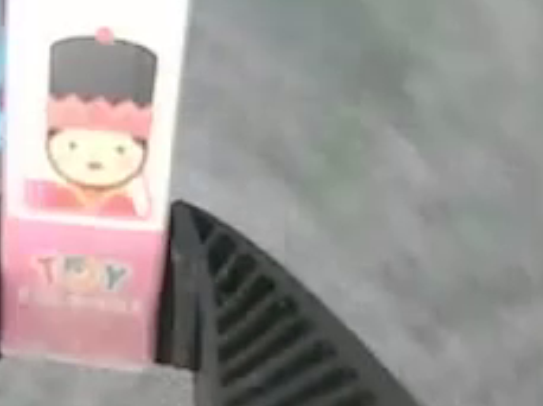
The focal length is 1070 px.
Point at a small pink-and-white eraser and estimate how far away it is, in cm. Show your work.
Position in the image: (103, 20)
Edges: (6, 54), (181, 65)
Size in pixels = √((181 − 6)² + (65 − 54)²) = 175 px
Actual size ≈ 1.9 cm
Distance = focal length × actual size ÷ size in pixels = 1070 × 1.9 ÷ 175 = 11.6 cm
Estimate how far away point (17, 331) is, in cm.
12.2
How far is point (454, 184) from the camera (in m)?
0.237
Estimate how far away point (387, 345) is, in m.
0.243
